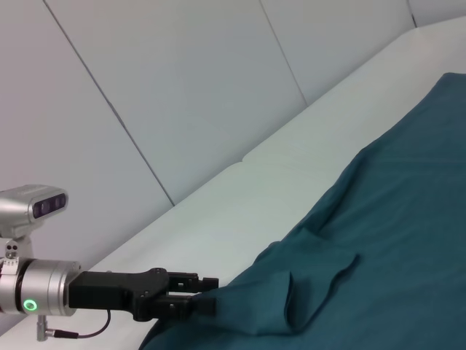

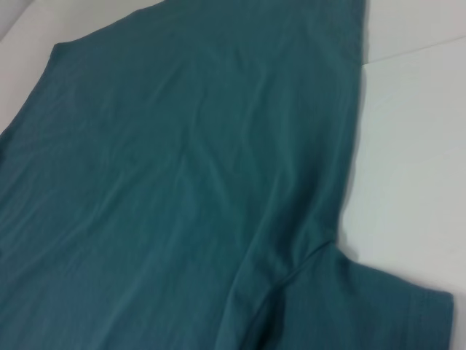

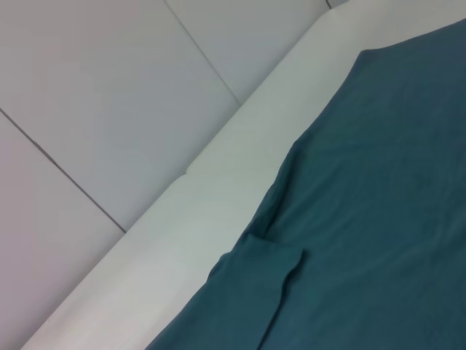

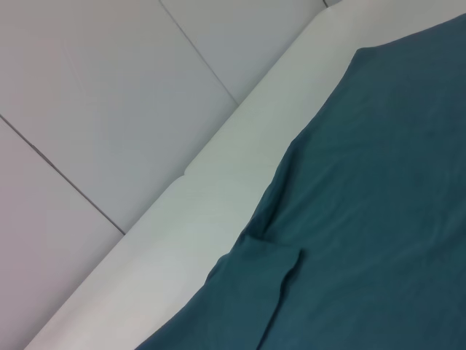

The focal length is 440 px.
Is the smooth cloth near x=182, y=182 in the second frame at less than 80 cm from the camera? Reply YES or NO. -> YES
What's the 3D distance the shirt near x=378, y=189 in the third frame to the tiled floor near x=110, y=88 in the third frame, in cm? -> ~57.0 cm
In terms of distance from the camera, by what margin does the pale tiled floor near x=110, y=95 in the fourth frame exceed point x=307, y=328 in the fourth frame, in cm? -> ~46.5 cm
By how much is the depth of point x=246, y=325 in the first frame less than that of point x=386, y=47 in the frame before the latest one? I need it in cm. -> 25.8 cm
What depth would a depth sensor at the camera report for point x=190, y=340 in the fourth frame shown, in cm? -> ~45.0 cm
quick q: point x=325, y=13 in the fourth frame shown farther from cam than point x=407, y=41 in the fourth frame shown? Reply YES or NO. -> YES
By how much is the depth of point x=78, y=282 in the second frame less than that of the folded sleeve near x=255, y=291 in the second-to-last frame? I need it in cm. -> 7.2 cm
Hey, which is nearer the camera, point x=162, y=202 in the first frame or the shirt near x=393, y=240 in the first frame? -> The shirt near x=393, y=240 in the first frame
